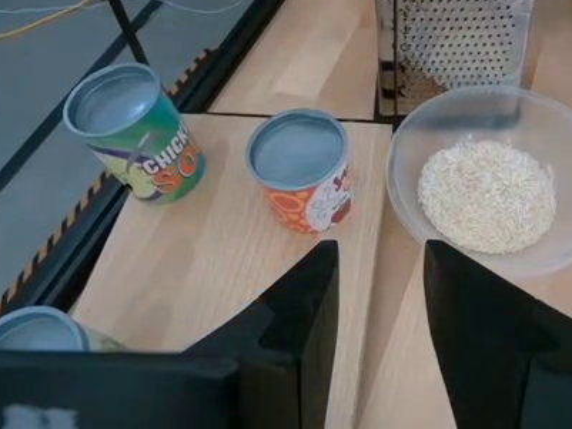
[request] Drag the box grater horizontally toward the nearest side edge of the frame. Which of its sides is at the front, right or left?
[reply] Right.
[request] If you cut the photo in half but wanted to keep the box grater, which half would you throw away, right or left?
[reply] Left.
